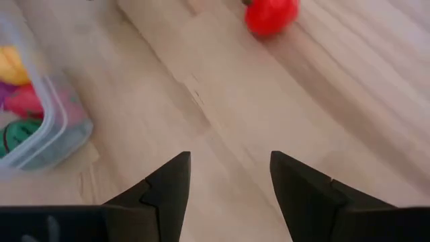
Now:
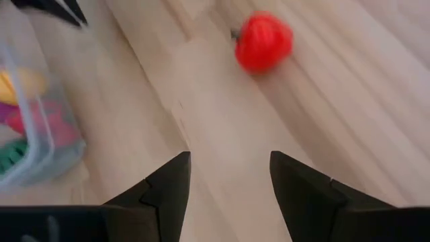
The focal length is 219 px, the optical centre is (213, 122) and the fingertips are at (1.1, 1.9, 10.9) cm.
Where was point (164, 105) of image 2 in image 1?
[177, 79]
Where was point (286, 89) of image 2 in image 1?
[296, 52]
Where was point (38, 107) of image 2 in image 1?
[49, 86]
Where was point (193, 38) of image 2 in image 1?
[199, 13]
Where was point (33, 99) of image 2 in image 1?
[44, 78]
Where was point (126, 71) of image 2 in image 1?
[133, 52]
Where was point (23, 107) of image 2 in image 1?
[37, 84]
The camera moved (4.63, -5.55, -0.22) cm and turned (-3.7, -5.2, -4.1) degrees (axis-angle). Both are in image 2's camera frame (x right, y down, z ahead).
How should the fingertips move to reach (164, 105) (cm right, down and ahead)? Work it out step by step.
Same point in image 1: (177, 79)
Lens distortion: small
With the camera's turn undone = (177, 79) rotated by (3.7, 5.2, 4.1) degrees = (200, 63)
Parallax in y = 63 - 105 = -42 px
Pixels from centre = 63 - 122 = -59 px
Depth = (focal length * move down - pixels from centre * move ahead) / parallax = (219 * (-5.55) - (-59) * (-0.22)) / (-42) = (-1215.45 - 12.98) / (-42) = -1228.43 / (-42) = 29.2 cm
Right of the camera = (x - centre x) * depth / focal length = (164 - 213) * 29.2 / 219 = -6.5 cm
Down from the camera = (y - centre y) * depth / focal length = (105 - 122) * 29.2 / 219 = -2.3 cm
Offset = (right, down, depth) - fingertips = (-6.5, -2.3, 29.2) - (1.1, 1.9, 10.9) = (-7.6, -4.2, 18.3) cm
Between the fingers? no
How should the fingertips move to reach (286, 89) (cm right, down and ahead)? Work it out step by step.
Same point in image 1: (296, 52)
Lens distortion: small
With the camera's turn undone = (296, 52) rotated by (3.7, 5.2, 4.1) degrees = (328, 40)
Parallax in y = 40 - 89 = -49 px
Pixels from centre = 40 - 122 = -82 px
Depth = (focal length * move down - pixels from centre * move ahead) / parallax = (219 * (-5.55) - (-82) * (-0.22)) / (-49) = (-1215.45 - 18.04) / (-49) = -1233.49 / (-49) = 25.2 cm
Right of the camera = (x - centre x) * depth / focal length = (286 - 213) * 25.2 / 219 = 8.4 cm
Down from the camera = (y - centre y) * depth / focal length = (89 - 122) * 25.2 / 219 = -3.8 cm
Offset = (right, down, depth) - fingertips = (8.4, -3.8, 25.2) - (1.1, 1.9, 10.9) = (7.3, -5.7, 14.3) cm
Between the fingers? no
